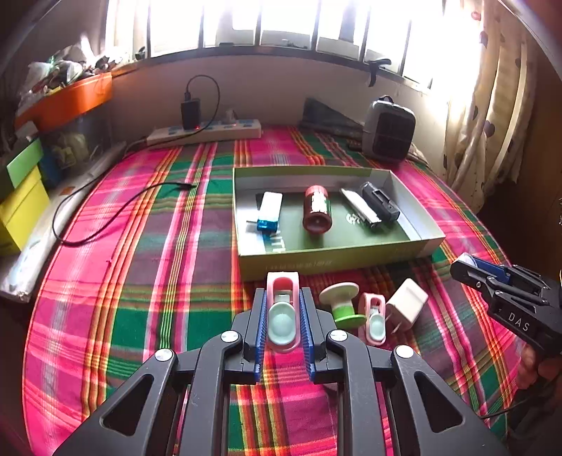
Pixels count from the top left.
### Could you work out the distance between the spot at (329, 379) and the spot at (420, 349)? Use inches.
6.0in

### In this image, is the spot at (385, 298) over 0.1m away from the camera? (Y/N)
Y

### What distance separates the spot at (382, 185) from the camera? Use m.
0.323m

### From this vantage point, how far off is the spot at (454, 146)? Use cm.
44.7cm

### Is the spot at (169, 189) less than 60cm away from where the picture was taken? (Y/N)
Y

